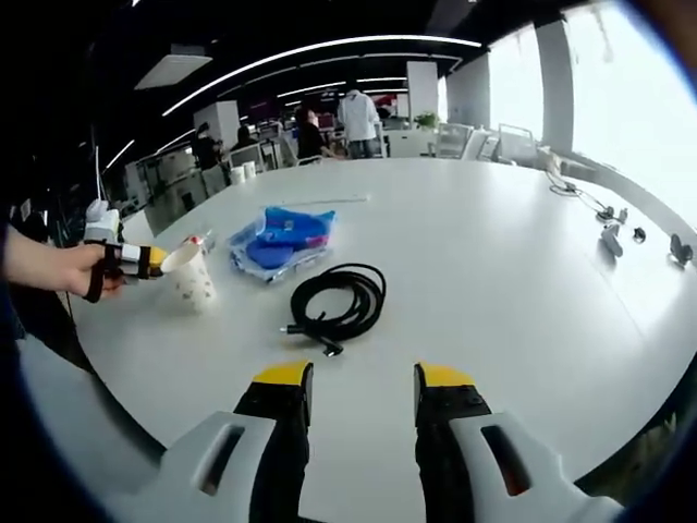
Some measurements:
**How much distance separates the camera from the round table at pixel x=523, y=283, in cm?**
Around 25.4 cm.

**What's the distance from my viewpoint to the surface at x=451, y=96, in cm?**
Around 448.2 cm.

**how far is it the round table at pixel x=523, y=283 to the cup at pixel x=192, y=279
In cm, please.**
Around 43.6 cm.

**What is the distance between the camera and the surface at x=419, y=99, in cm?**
Around 431.9 cm.

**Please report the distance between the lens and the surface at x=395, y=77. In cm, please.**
Around 427.9 cm.

